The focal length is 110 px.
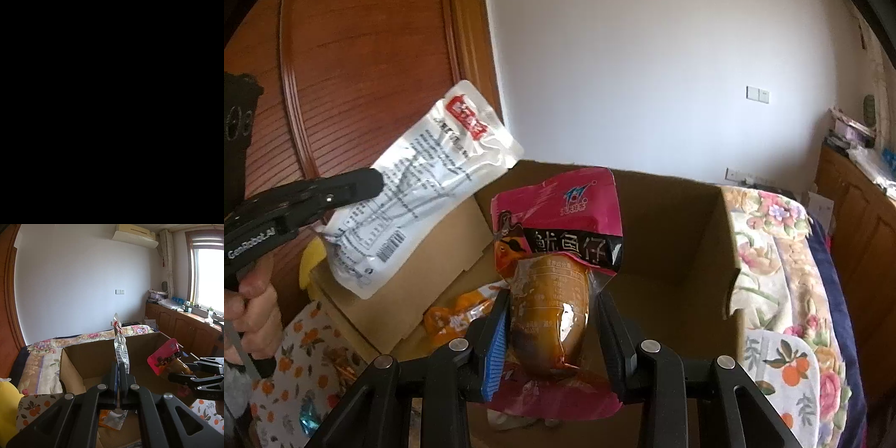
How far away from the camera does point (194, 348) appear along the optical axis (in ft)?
3.67

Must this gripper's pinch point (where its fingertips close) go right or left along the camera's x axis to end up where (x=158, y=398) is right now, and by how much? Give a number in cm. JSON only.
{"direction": "right", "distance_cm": 2.5}

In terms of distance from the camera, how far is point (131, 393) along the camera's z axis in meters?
0.07

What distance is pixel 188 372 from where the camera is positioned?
0.488 feet

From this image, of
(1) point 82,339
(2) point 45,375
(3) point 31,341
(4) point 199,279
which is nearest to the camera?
(2) point 45,375

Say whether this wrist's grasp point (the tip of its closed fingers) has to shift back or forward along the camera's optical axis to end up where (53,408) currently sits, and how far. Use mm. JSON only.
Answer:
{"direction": "back", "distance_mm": 79}

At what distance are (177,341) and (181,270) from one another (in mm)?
1292

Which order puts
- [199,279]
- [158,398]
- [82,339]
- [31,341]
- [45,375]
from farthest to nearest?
[31,341] → [199,279] → [82,339] → [45,375] → [158,398]

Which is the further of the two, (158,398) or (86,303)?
(86,303)

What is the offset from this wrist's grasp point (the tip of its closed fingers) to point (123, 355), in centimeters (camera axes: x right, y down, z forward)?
(0.7, -1.2, 0.7)

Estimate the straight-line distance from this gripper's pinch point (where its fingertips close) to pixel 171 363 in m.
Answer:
0.10

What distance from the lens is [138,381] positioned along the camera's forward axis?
0.926 feet

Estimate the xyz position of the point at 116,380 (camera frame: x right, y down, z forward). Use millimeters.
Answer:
(3, 39, 89)

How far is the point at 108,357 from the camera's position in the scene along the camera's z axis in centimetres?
29.5

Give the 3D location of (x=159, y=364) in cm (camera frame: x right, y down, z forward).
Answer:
(8.4, 5.1, 16.9)

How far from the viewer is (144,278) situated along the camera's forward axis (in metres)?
1.80

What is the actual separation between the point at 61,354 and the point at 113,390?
0.583 ft

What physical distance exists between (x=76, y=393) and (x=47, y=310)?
1.75m

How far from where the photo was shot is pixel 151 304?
1868 millimetres

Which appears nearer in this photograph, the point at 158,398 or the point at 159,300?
the point at 158,398

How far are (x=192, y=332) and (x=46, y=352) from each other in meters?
1.70

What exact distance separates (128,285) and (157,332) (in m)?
1.73

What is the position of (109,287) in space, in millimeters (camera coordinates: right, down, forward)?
(-50, -833, 1703)

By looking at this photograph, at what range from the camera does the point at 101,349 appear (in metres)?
0.28

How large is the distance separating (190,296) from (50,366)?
2.11 meters

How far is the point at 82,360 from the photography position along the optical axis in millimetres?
271

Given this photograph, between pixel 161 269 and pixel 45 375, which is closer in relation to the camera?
pixel 45 375
